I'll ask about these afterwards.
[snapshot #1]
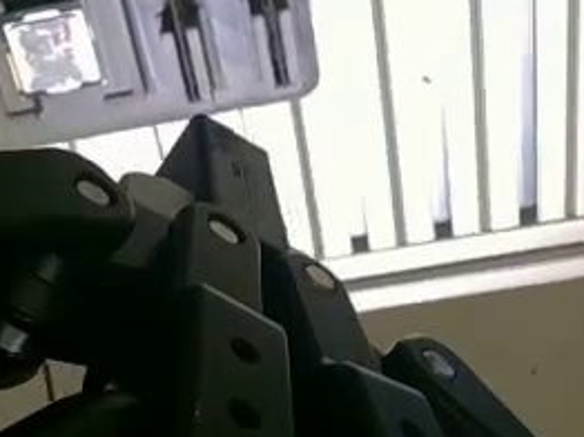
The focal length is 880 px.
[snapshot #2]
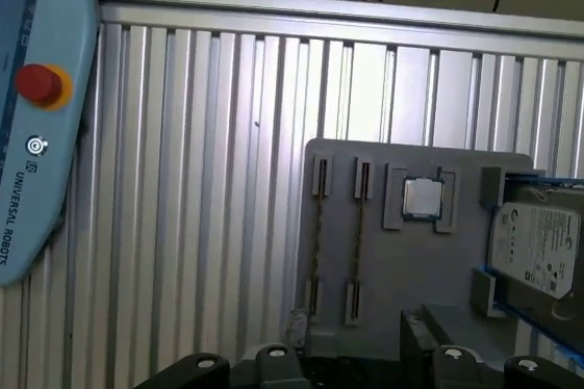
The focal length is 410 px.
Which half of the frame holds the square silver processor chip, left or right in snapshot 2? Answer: right
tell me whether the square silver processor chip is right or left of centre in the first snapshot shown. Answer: left
